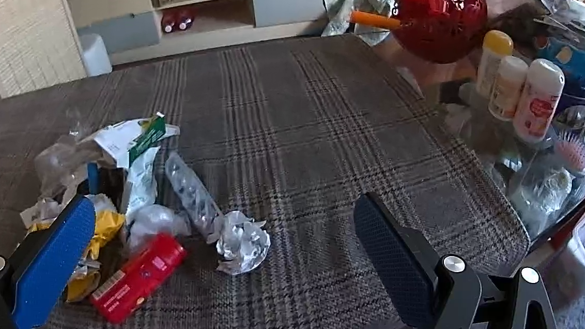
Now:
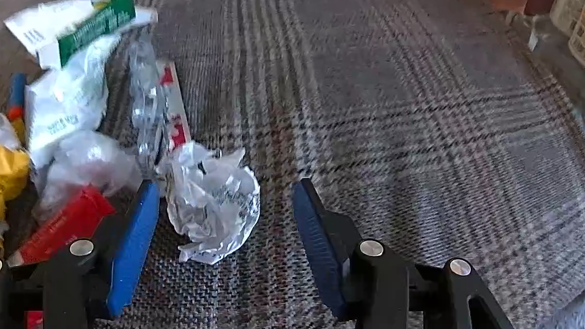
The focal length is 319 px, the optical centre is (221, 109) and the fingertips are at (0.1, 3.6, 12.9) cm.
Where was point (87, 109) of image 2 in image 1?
[147, 192]
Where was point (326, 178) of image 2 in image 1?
[290, 222]
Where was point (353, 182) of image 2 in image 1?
[305, 223]
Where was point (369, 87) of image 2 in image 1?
[316, 170]
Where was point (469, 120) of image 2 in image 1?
[383, 182]
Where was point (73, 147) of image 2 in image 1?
[150, 213]
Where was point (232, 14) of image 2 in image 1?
[229, 126]
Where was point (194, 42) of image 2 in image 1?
[206, 149]
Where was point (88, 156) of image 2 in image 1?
[160, 217]
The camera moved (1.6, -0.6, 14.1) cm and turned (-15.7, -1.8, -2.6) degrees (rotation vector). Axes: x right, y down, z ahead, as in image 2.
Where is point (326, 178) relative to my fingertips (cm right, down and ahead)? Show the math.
In image 1: (290, 222)
Lens distortion: too large to triangulate
Estimated depth ~ 15.4 cm
Right of the camera ~ 5.4 cm
Down from the camera ~ 3.5 cm
Offset = (right, down, depth) - fingertips = (5.4, 3.5, 15.4) - (0.1, 3.6, 12.9) = (5.3, -0.1, 2.5) cm
Between the fingers? no
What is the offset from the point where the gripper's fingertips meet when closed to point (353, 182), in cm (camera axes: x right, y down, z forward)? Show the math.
In image 1: (305, 223)
Lens distortion: too large to triangulate
Estimated depth ~ 14.9 cm
Right of the camera ~ 6.7 cm
Down from the camera ~ 3.7 cm
Offset = (right, down, depth) - fingertips = (6.7, 3.7, 14.9) - (0.1, 3.6, 12.9) = (6.6, 0.1, 2.0) cm
Between the fingers? no
